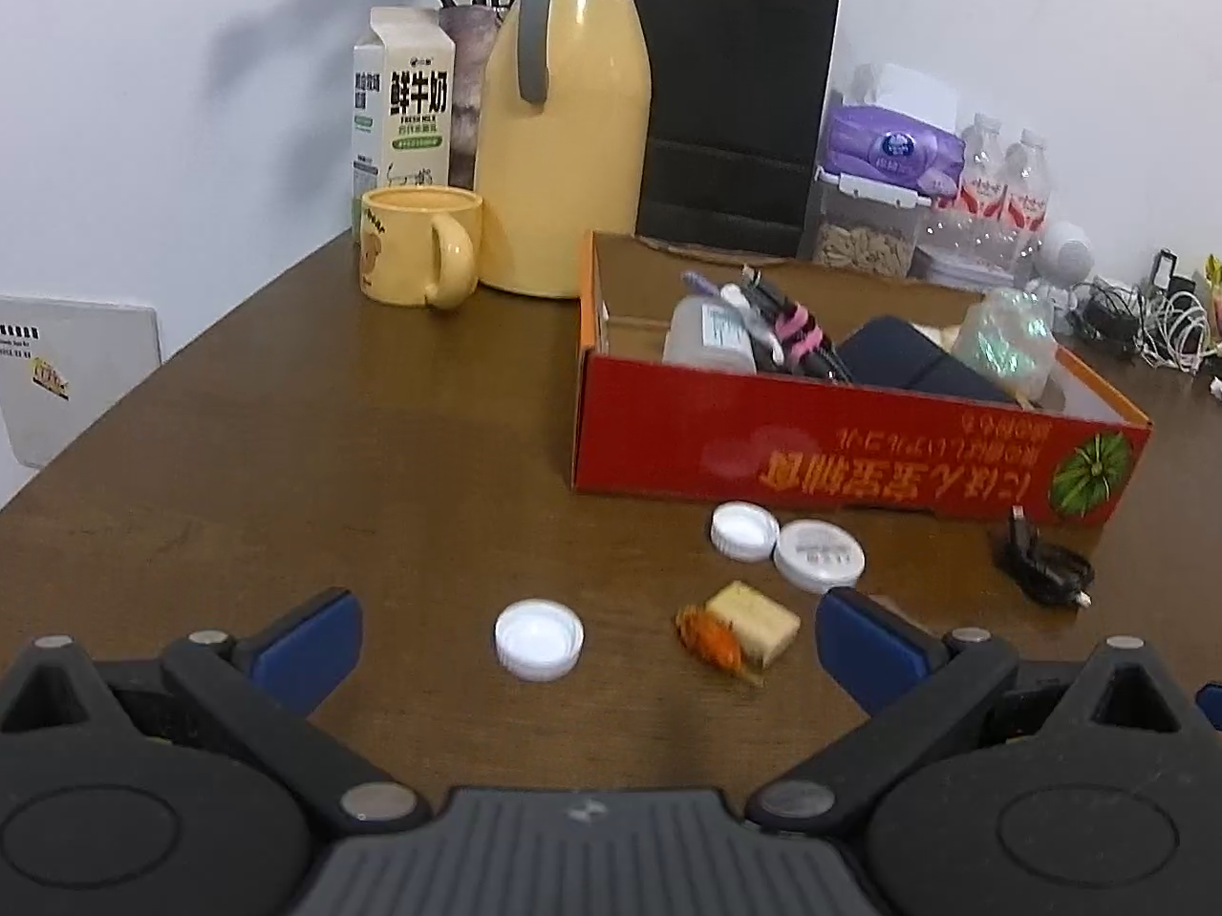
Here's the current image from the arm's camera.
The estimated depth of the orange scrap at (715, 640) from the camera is 0.241 m.
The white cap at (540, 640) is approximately 0.031 m in width.
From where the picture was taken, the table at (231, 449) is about 0.330 m away.
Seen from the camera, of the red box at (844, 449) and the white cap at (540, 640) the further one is the red box.
